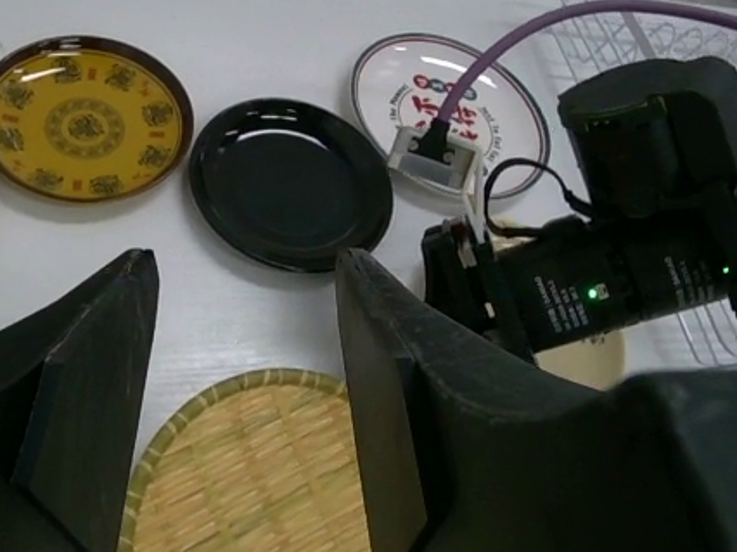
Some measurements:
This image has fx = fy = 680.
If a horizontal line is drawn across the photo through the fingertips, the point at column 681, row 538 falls below it.
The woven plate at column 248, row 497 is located 25.6 centimeters from the end effector's fingertips.
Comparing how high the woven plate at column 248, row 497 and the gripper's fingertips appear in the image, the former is lower.
